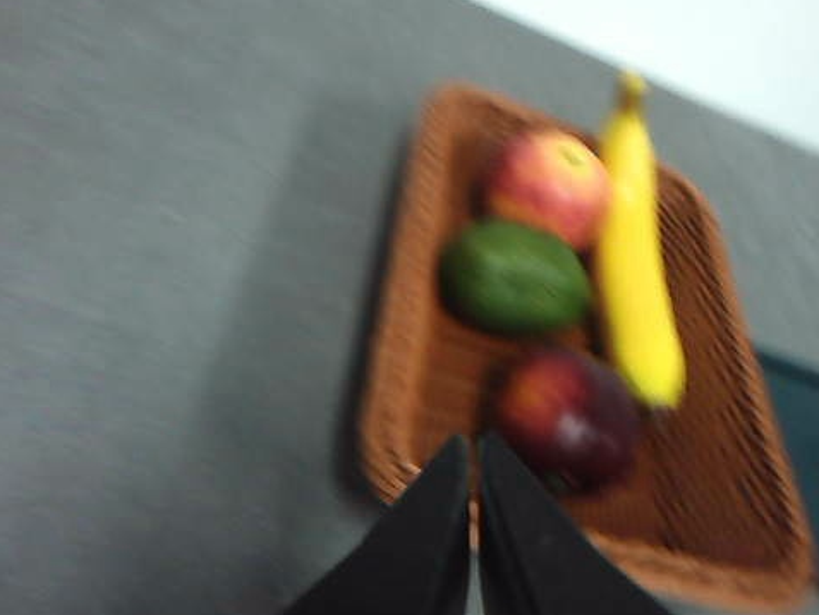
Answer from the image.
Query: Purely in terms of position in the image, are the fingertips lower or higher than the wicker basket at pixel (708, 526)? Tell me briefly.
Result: The fingertips are higher in the image.
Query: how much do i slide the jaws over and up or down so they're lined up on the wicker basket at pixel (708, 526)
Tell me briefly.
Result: Slide 10.4 centimeters right and 16.1 centimeters down.
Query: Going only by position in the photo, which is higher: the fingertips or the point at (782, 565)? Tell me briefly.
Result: The fingertips are higher in the photo.
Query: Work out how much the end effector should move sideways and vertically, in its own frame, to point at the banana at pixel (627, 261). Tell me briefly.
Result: Move 8.3 centimeters right and 7.5 centimeters down.
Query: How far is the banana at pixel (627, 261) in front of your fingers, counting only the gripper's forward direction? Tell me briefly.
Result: Looks like 30.1 centimeters.
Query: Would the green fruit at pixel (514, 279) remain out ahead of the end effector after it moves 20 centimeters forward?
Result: Yes.
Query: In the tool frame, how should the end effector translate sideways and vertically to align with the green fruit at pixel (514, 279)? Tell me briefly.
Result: Move the gripper 1.8 centimeters right and 6.3 centimeters down.
